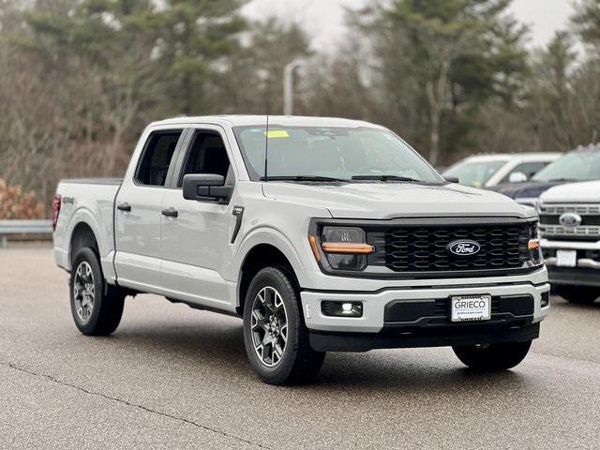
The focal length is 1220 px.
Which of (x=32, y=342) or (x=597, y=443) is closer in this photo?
(x=597, y=443)

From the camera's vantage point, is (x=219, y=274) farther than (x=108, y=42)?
No

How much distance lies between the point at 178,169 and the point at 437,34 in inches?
1924

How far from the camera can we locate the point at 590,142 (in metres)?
31.9

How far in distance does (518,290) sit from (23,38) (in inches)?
1928

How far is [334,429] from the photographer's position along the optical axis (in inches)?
277

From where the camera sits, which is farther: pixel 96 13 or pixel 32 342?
pixel 96 13

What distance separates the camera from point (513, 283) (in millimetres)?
8305

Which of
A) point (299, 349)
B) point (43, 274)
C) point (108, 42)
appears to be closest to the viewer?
point (299, 349)

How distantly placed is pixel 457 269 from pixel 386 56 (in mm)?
53993

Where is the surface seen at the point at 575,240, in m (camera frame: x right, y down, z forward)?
(3.01, 0.17, 13.38)

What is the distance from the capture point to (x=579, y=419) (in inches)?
291

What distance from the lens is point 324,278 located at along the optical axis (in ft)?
26.0

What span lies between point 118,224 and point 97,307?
2.67 feet

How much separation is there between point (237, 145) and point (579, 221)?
5.32 m

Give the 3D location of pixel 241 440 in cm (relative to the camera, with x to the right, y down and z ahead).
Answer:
(-32, 119, 675)

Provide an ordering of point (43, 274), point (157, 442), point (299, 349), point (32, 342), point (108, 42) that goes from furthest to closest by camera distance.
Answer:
1. point (108, 42)
2. point (43, 274)
3. point (32, 342)
4. point (299, 349)
5. point (157, 442)

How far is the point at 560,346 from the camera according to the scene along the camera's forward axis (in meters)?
10.5

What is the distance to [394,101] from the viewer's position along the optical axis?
61.2 meters

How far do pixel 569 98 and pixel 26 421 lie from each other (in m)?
29.5

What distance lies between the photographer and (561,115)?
3916cm

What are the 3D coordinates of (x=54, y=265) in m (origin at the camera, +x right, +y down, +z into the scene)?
(-3.98, 0.66, 19.84)

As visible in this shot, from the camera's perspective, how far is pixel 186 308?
44.3 ft
